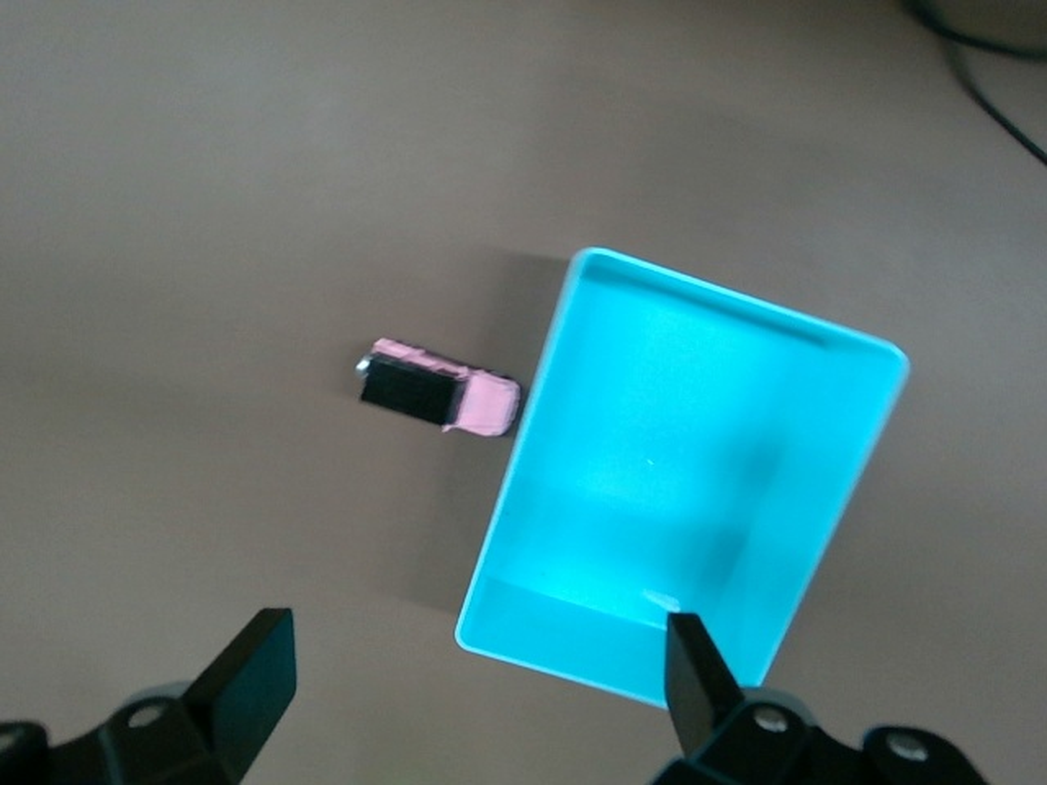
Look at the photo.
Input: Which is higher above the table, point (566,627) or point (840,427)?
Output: point (840,427)
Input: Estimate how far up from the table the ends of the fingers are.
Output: 39.7 cm
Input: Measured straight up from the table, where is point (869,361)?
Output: 8.9 cm
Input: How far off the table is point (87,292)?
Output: 0.0 cm
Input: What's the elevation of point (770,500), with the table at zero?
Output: 3.4 cm
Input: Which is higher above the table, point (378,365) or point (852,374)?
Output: point (852,374)
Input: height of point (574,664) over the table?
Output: 9.3 cm
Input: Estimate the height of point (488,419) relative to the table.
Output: 3.2 cm
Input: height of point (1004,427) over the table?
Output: 0.0 cm
